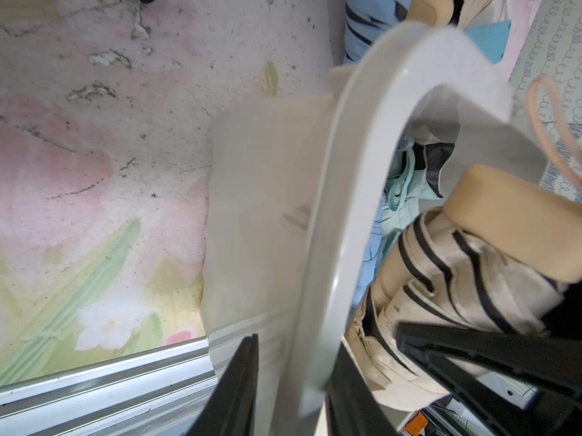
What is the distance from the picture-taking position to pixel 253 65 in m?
0.176

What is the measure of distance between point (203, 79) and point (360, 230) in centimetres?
15.4

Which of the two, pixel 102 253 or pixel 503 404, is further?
pixel 102 253

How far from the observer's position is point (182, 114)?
159 millimetres

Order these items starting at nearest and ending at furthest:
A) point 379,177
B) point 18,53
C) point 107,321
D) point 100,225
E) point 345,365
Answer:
point 379,177 < point 345,365 < point 18,53 < point 100,225 < point 107,321

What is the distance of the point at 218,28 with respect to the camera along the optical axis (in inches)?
6.08

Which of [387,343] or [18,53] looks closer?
[18,53]

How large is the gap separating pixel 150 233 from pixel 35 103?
8.6 cm

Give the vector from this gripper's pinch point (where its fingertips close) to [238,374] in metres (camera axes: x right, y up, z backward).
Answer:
(-0.016, 0.004, 0.022)

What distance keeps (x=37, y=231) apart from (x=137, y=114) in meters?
0.082

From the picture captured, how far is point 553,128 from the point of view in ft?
1.687

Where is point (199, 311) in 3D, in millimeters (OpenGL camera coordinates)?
(-77, -74, -210)

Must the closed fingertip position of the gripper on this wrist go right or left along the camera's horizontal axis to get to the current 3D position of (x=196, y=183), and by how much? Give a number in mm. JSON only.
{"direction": "left", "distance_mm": 69}

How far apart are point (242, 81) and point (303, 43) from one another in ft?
0.206

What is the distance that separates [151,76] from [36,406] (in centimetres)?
21.4

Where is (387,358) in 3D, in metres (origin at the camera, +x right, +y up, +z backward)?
(0.064, -0.087, -0.164)

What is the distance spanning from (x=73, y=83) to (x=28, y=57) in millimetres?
17

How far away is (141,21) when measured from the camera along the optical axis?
0.131 meters

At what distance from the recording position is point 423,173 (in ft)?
0.730

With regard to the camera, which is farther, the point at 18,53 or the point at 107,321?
the point at 107,321

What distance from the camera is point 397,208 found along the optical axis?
0.239 m

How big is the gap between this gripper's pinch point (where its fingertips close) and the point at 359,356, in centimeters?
10.8

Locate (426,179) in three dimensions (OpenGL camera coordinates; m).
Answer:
(0.137, 0.037, -0.247)

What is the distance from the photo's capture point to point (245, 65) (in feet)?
0.567

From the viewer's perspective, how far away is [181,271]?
0.195m

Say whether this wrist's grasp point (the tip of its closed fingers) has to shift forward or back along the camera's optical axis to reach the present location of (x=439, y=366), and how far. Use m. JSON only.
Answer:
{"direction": "forward", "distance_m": 0.032}

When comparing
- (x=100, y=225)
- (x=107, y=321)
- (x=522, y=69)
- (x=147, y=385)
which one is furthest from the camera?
(x=522, y=69)
